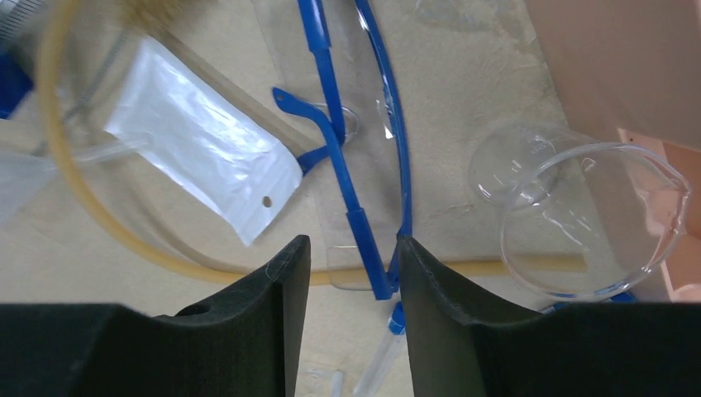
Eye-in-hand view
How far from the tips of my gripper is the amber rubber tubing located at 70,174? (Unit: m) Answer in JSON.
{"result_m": 0.150}
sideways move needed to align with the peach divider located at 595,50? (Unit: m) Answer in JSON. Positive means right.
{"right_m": 0.083}
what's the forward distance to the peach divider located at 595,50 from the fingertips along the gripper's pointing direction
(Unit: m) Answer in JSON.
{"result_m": 0.034}
